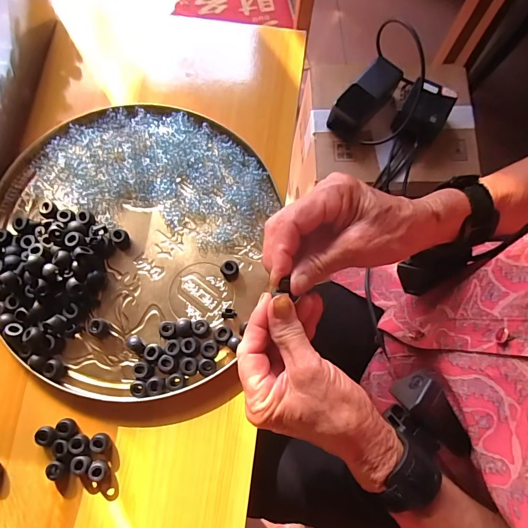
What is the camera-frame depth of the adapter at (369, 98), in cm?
59.9
